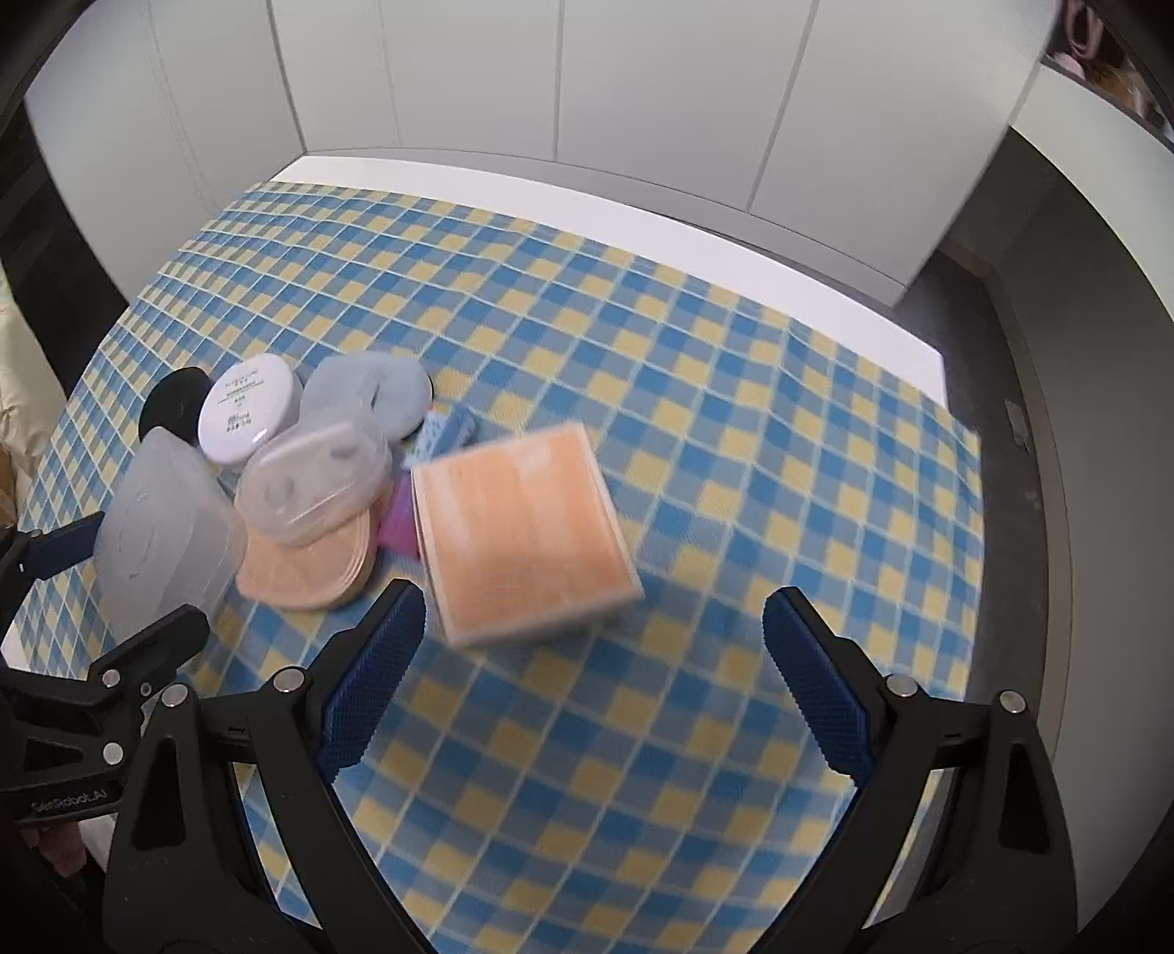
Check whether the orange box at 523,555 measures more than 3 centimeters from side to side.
Yes.
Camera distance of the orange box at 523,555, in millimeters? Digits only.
108
